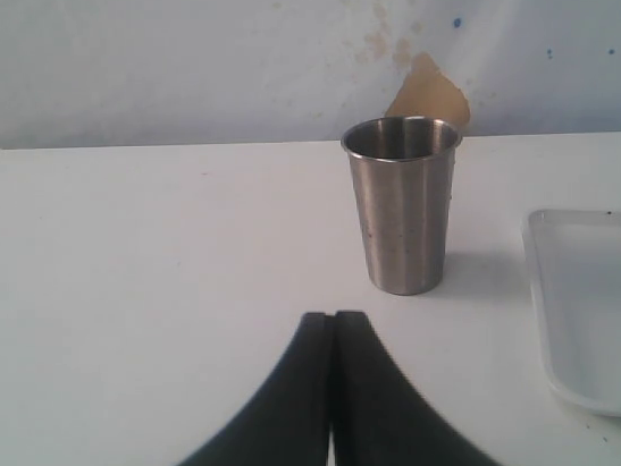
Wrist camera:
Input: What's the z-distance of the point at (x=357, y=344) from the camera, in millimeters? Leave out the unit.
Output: 101
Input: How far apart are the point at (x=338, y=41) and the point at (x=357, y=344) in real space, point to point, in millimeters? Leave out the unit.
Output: 649
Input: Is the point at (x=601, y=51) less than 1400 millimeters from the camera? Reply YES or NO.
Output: YES
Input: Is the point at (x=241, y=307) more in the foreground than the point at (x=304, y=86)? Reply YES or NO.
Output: YES
